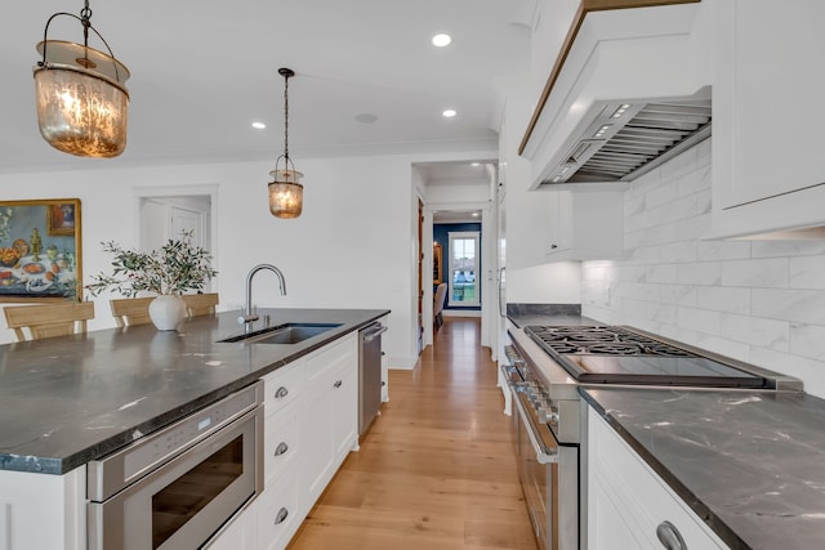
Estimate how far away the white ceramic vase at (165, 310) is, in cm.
210.2
